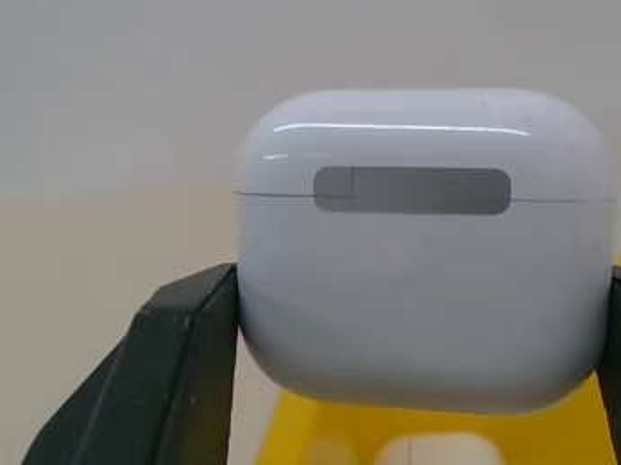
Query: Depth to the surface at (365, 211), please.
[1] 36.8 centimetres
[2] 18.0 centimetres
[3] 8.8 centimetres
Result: 3
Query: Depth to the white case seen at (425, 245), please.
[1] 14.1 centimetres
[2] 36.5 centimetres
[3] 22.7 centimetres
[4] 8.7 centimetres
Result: 4
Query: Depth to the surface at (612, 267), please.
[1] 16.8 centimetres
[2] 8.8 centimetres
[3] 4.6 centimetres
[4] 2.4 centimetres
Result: 2
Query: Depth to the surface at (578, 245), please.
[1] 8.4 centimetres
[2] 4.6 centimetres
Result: 1
